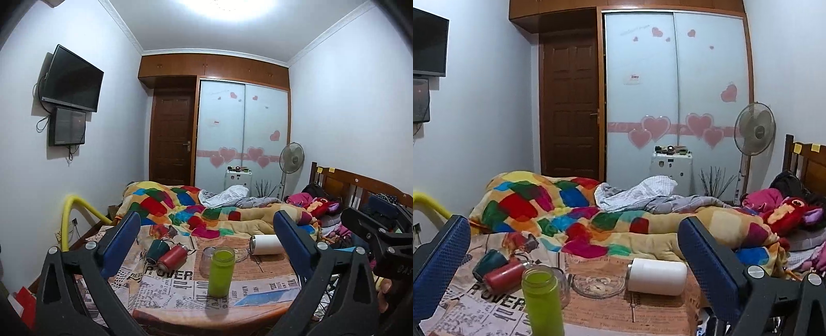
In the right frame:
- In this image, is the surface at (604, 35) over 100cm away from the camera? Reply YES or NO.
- YES
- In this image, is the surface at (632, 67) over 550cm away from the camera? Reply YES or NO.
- NO
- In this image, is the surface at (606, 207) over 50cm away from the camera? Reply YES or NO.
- YES
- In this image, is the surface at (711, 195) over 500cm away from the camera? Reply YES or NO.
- NO
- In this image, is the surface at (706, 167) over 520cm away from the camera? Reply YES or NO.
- NO
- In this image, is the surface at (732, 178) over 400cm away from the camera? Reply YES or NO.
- NO
